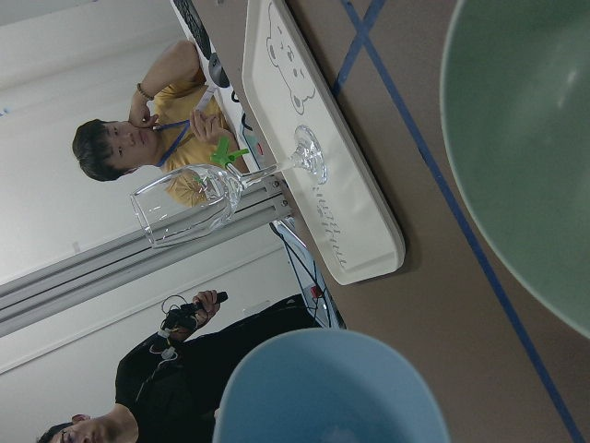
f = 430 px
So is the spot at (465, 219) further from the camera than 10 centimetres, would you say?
yes
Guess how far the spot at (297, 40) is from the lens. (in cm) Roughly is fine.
Its depth is about 38 centimetres.
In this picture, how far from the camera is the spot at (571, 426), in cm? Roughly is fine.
Close to 26 centimetres.
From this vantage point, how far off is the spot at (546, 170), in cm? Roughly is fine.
About 17 centimetres.
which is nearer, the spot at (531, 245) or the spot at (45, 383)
Looks like the spot at (531, 245).
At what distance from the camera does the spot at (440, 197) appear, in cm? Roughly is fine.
The depth is 29 centimetres.
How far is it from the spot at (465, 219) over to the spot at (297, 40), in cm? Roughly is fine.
~22 centimetres
